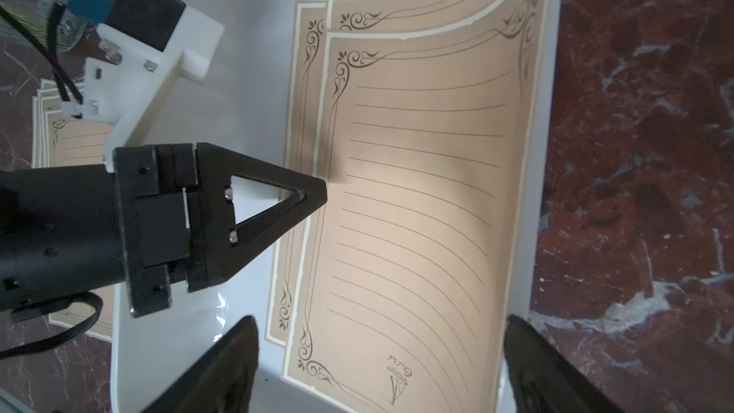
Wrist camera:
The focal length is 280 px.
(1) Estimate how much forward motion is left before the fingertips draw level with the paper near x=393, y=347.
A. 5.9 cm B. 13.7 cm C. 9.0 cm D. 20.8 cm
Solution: A
